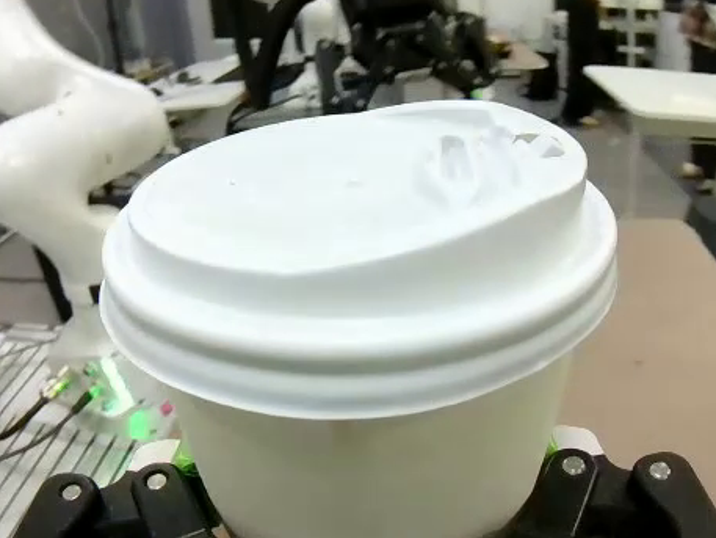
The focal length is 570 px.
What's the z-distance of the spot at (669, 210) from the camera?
273.6 centimeters.
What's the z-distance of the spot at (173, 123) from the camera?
216.7 centimeters.
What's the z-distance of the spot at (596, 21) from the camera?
359.2 centimeters.
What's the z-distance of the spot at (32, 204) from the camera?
52.5 centimeters.
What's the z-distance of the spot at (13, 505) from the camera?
56.1 centimeters.
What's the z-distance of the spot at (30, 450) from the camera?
64.2 centimeters.
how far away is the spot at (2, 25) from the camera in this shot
49.4 centimeters.
